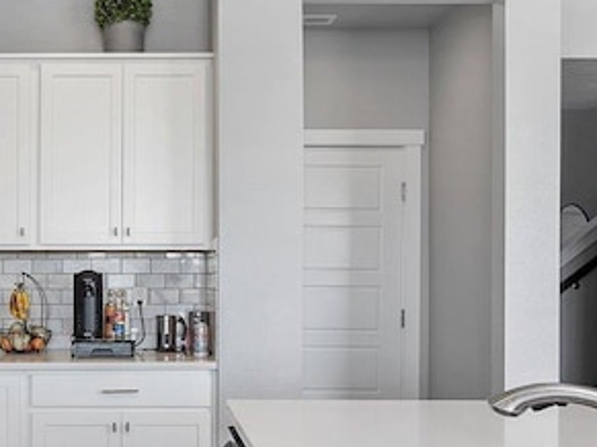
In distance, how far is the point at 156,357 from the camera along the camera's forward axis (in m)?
3.73

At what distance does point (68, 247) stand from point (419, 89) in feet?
7.53

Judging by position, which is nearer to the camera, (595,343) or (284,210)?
(284,210)

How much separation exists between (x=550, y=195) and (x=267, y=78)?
1.32 meters

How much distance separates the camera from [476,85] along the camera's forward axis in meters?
4.26

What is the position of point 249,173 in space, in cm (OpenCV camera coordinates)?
(-22, -22, 359)

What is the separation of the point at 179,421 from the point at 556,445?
2.08 metres

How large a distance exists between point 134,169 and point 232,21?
812mm

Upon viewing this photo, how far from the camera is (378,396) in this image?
4869 mm

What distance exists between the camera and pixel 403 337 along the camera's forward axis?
16.2ft

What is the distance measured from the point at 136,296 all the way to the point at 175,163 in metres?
0.77

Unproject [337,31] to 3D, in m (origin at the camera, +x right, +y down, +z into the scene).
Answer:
(0.20, -1.09, 4.87)

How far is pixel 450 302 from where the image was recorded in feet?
15.0

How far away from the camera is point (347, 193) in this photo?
16.2 feet

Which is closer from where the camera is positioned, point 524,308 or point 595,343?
point 524,308

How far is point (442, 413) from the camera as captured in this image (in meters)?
2.12

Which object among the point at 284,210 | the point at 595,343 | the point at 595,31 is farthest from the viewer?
the point at 595,343

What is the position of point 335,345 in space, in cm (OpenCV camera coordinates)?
(21, 73, 491)

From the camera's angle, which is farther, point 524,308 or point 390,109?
point 390,109

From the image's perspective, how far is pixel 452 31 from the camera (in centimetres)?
461

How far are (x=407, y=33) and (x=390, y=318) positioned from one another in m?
1.65

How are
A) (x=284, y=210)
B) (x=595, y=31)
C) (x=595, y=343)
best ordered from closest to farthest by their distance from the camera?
1. (x=284, y=210)
2. (x=595, y=31)
3. (x=595, y=343)

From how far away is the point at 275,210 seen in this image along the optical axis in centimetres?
360
